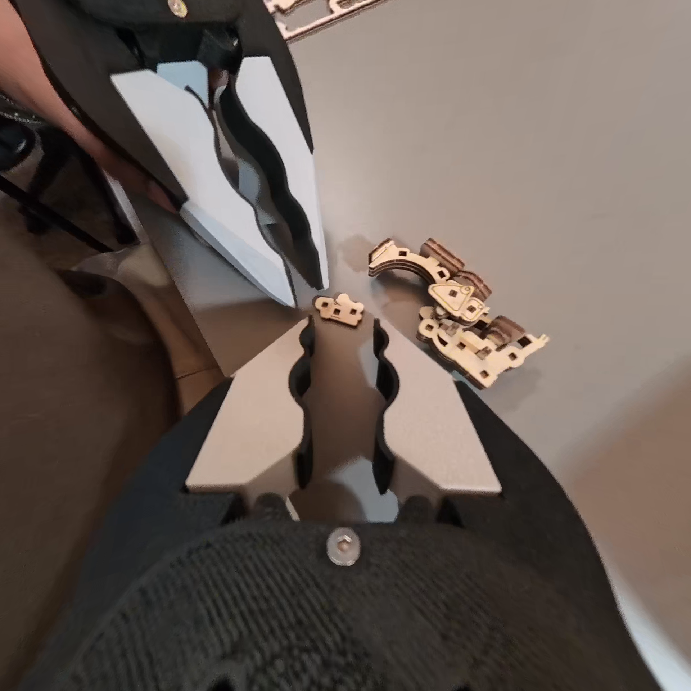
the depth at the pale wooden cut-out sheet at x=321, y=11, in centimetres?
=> 23.2 centimetres
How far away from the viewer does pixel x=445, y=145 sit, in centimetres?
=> 18.6 centimetres
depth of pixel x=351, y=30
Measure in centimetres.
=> 22.4 centimetres
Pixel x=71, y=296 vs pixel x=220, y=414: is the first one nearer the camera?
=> No
